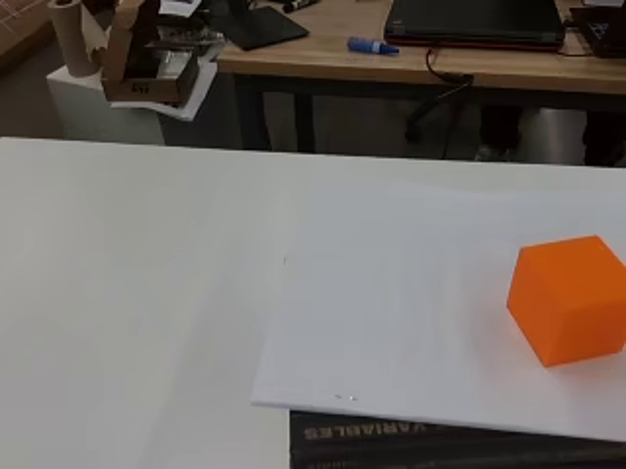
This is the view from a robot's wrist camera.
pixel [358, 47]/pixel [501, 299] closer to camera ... pixel [501, 299]
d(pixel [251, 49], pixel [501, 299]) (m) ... 1.0
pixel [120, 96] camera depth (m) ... 1.5
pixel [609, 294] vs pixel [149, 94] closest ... pixel [609, 294]
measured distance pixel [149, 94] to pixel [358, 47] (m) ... 0.6
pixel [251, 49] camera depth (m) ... 1.2
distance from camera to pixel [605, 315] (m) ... 0.3
